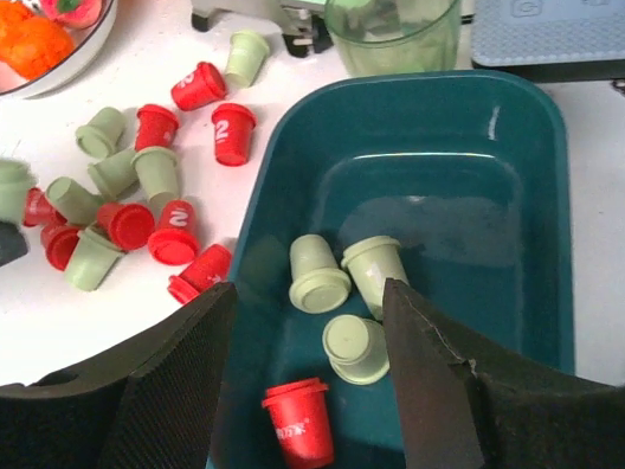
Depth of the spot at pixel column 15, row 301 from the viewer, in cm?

about 38.1 cm

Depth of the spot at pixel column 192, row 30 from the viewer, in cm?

about 48.7 cm

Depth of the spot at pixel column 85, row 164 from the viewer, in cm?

about 43.8 cm

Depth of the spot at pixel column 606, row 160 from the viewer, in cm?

about 28.7 cm

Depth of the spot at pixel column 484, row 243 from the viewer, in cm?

about 28.0 cm

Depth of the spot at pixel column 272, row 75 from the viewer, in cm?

about 41.5 cm

